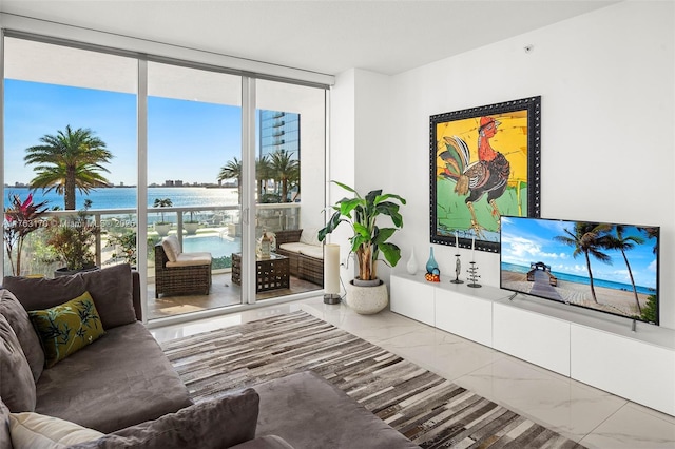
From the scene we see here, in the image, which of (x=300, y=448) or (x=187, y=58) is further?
(x=187, y=58)

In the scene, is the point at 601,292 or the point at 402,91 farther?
the point at 402,91

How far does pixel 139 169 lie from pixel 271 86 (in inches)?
66.5

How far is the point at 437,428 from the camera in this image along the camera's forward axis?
7.76ft

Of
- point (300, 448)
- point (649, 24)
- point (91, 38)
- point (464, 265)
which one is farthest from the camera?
point (464, 265)

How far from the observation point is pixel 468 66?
13.5ft

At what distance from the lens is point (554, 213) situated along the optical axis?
3.48 m

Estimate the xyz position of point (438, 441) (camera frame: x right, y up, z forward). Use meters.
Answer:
(0.54, -1.15, 2.25)

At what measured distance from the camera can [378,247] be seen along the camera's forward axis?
4406 millimetres

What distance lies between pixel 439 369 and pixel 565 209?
164cm

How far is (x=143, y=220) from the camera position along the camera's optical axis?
13.1ft

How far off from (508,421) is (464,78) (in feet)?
10.2

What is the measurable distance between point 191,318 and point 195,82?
238 cm

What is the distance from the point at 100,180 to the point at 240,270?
64.0 inches

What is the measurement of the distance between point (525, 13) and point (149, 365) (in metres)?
3.53

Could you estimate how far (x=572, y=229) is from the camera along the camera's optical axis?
3098 millimetres

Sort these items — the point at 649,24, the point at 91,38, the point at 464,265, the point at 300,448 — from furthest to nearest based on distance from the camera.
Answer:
the point at 464,265
the point at 91,38
the point at 649,24
the point at 300,448

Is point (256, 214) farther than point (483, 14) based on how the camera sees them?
Yes

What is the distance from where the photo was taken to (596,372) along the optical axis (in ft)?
9.29

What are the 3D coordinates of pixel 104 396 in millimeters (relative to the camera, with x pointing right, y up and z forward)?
(-1030, -764, 1872)

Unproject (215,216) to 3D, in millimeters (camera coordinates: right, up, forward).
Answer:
(-1276, 83, 4430)

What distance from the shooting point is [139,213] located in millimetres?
3967

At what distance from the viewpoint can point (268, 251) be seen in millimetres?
4797
